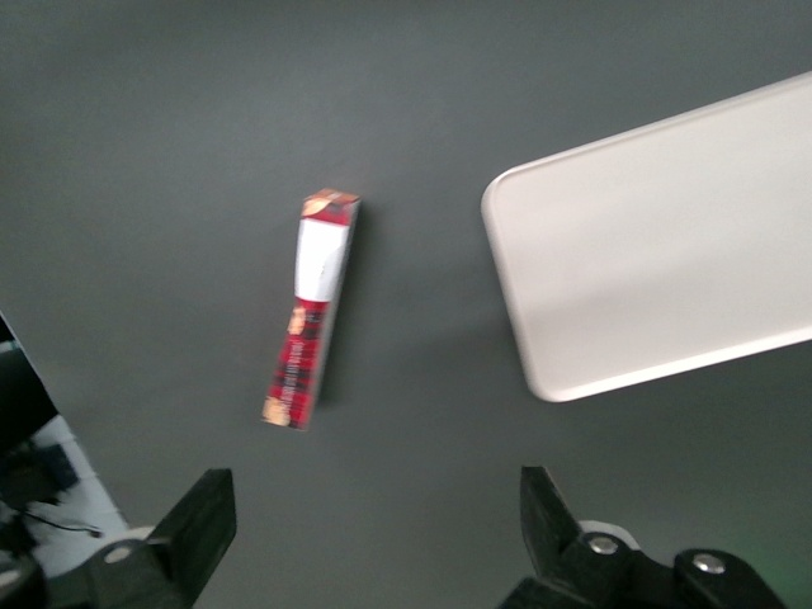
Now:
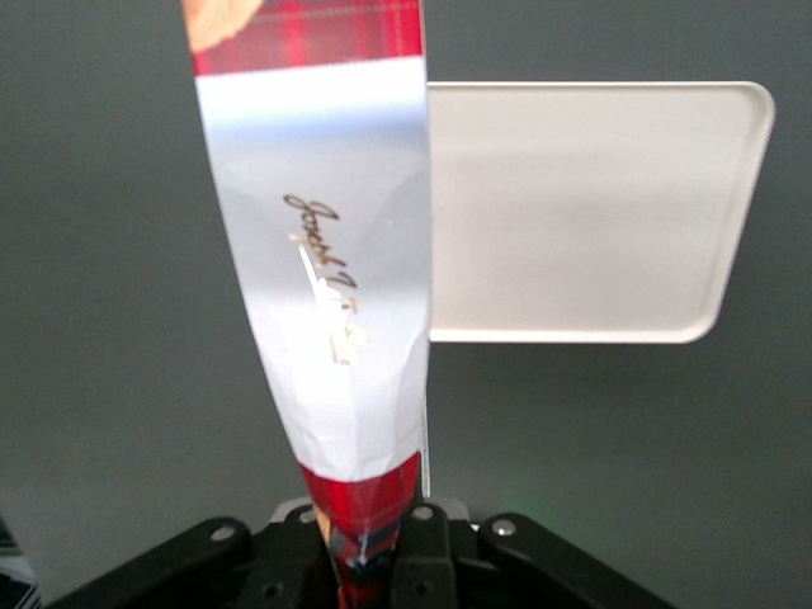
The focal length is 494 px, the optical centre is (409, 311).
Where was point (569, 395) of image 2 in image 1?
[732, 422]
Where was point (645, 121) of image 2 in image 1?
[730, 151]
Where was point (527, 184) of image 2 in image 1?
[636, 233]
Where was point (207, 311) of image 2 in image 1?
[367, 419]
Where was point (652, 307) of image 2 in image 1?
[791, 315]
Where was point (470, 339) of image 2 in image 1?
[617, 388]
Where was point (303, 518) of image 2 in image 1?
on the gripper
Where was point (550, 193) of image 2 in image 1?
[659, 235]
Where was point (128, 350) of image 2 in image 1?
[301, 473]
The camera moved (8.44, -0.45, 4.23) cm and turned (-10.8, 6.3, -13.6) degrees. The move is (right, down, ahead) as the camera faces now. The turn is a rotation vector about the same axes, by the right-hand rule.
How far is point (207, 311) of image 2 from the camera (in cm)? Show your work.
In image 1: (367, 419)
Lens distortion: small
Corrected for the turn = (367, 419) rotated by (10.8, -6.3, 13.6) degrees = (300, 307)
Disparity in x = 300 - 207 = 93 px
Pixels from centre = 300 - 409 = -109 px
Depth = (focal length * move right - pixels from centre * move ahead) / disparity = (494 * 8.44 - (-109) * 4.23) / 93 = (4169.36 - (-461.07)) / 93 = 4630.43 / 93 = 49.8 cm
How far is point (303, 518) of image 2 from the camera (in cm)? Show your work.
In image 1: it moves with the camera, so can't triangulate
Estimated depth ≈ 11.6 cm
